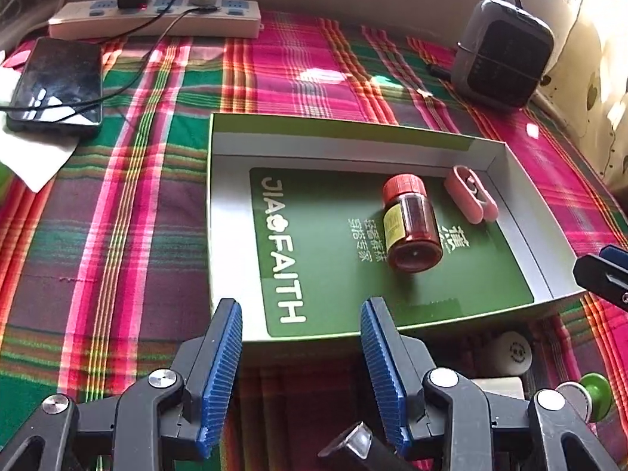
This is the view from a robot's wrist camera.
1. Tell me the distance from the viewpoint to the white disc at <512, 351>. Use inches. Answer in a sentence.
The white disc at <512, 351> sits 6.6 inches from the camera.
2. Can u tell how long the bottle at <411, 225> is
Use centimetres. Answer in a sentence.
The object referred to as the bottle at <411, 225> is roughly 6.0 centimetres long.
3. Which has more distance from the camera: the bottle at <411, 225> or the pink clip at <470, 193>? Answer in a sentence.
Out of the pink clip at <470, 193> and the bottle at <411, 225>, the one further from the camera is the pink clip.
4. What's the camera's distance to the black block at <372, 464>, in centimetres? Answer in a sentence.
The camera is separated from the black block at <372, 464> by 11.5 centimetres.
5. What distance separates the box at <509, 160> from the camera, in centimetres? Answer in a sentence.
From the viewpoint of this photo, the box at <509, 160> is 27.1 centimetres away.
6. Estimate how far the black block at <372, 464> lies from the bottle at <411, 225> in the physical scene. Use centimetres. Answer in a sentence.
The segment joining the bottle at <411, 225> and the black block at <372, 464> has a length of 12.1 centimetres.
